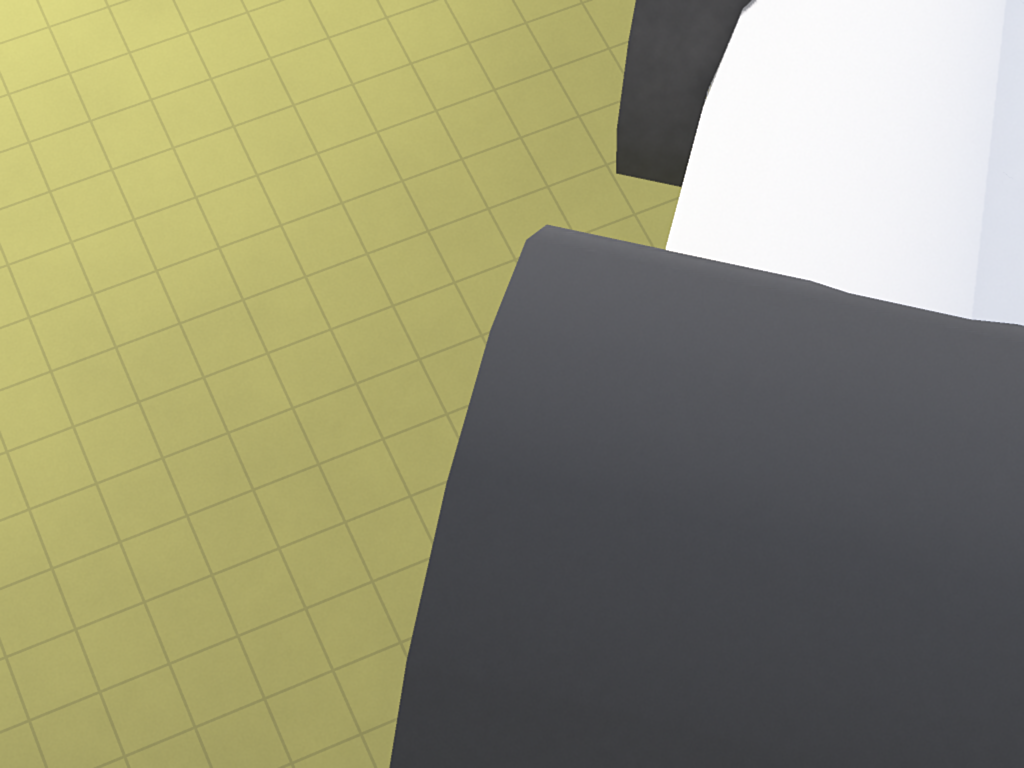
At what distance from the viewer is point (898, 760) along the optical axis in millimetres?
293

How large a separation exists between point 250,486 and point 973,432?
1.145 feet

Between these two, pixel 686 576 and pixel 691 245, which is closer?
pixel 686 576

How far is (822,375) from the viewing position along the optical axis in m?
0.31

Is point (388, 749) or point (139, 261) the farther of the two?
point (139, 261)

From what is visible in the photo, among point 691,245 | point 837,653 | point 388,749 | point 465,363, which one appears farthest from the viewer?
point 465,363

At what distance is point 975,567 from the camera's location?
0.30 m

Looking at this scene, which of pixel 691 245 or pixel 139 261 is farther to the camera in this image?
pixel 139 261

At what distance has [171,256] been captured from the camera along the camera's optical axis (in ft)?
2.17

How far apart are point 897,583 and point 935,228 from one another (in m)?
0.08

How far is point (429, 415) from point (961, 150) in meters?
0.29

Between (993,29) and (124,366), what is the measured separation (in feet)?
1.05

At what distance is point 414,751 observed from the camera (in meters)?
0.30

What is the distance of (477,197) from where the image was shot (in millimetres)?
674

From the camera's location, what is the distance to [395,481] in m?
0.63

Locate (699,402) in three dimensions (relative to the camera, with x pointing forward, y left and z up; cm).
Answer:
(30.7, -2.6, -0.3)

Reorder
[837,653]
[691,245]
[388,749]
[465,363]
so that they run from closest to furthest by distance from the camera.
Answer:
[837,653] < [691,245] < [388,749] < [465,363]

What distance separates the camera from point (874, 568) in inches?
11.64

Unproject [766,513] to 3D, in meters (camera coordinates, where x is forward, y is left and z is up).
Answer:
(0.299, -0.034, -0.017)

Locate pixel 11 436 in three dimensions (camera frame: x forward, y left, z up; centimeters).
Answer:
(63.3, 14.1, -1.5)

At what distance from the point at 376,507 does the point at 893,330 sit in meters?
0.32

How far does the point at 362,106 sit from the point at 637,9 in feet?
0.84

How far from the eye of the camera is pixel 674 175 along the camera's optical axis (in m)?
0.48
